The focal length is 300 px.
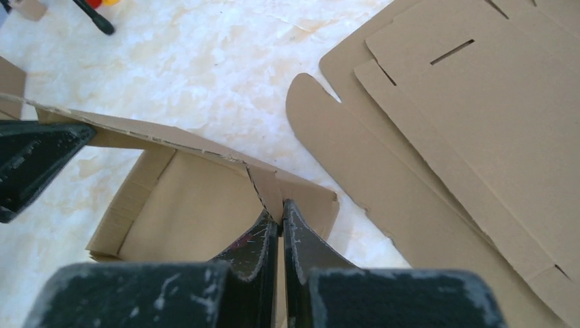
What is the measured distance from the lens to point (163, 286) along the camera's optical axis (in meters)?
0.03

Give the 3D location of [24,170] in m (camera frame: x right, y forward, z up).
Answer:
(-0.190, 0.208, -0.003)

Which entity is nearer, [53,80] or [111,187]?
[111,187]

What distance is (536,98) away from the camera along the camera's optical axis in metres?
0.26

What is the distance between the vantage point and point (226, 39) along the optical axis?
38.4 centimetres

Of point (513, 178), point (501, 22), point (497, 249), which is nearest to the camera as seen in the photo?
point (497, 249)

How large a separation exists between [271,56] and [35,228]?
346 millimetres

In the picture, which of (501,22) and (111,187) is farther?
(111,187)

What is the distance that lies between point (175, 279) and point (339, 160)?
262 mm

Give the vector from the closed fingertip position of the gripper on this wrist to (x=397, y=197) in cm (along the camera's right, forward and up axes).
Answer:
(10.0, 11.4, -0.8)

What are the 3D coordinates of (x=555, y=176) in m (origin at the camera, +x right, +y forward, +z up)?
(0.214, 0.235, -0.008)

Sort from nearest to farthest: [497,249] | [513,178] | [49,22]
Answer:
[497,249]
[513,178]
[49,22]

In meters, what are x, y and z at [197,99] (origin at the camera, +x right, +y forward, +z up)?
(-0.113, 0.359, 0.081)

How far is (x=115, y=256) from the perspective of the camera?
0.31 m

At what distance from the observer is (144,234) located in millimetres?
309

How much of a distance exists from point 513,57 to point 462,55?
45mm

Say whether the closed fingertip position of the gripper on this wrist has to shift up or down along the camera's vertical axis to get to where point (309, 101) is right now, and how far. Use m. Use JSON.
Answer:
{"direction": "up", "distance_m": 0.089}

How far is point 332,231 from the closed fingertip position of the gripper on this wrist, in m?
0.13

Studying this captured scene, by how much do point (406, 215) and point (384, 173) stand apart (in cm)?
4.3

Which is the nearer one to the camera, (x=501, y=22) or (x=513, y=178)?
(x=513, y=178)

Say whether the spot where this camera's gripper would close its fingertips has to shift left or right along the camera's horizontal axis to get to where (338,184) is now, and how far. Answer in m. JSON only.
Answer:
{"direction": "right", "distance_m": 0.050}

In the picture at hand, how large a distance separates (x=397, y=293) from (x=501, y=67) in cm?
32.9

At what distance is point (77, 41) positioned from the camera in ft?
1.50

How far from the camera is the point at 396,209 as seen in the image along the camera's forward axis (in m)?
0.26

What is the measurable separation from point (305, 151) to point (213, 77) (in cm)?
15.9

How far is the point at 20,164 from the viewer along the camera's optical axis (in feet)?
0.67

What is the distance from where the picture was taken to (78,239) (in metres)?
0.33
